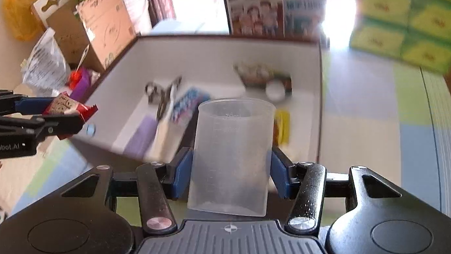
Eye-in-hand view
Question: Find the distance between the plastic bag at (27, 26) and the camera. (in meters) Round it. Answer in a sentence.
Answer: The distance between the lens and the plastic bag at (27, 26) is 1.05 m.

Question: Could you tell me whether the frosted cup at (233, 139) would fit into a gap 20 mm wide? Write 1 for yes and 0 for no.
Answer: 0

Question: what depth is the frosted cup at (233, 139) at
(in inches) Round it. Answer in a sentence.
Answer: The depth of the frosted cup at (233, 139) is 5 in.

